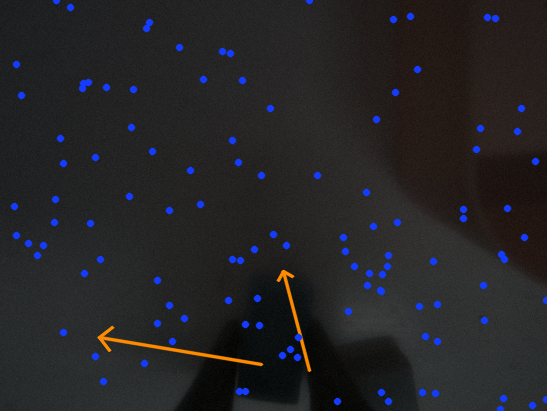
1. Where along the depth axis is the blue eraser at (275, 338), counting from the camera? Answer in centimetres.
8.7 cm
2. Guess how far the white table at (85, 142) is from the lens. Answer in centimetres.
8.8 cm
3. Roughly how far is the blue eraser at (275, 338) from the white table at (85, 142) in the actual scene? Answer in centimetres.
10.1 cm
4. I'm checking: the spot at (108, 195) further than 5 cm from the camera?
Yes
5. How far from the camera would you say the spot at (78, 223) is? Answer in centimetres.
9.2 cm
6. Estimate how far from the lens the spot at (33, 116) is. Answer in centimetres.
8.7 cm
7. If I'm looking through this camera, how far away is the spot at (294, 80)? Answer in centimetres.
8.4 cm
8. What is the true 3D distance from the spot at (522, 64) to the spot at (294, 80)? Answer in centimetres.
8.0 cm
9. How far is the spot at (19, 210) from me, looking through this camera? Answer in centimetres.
9.2 cm
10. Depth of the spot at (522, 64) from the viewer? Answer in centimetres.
8.1 cm
